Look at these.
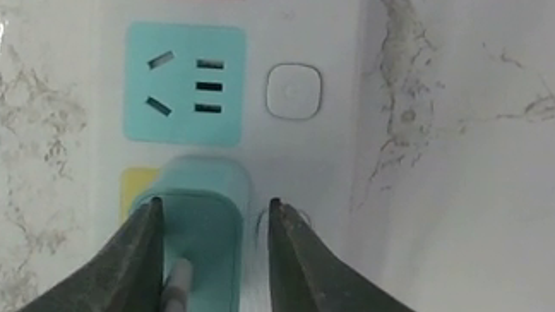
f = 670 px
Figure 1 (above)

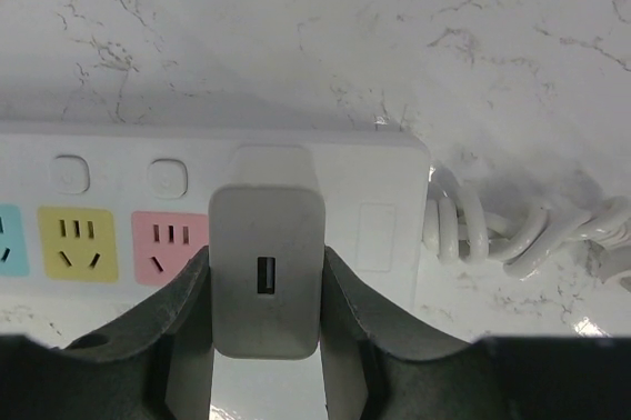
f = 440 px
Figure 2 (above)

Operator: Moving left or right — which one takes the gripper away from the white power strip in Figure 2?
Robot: left
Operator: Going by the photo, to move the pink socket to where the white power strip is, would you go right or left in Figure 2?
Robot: right
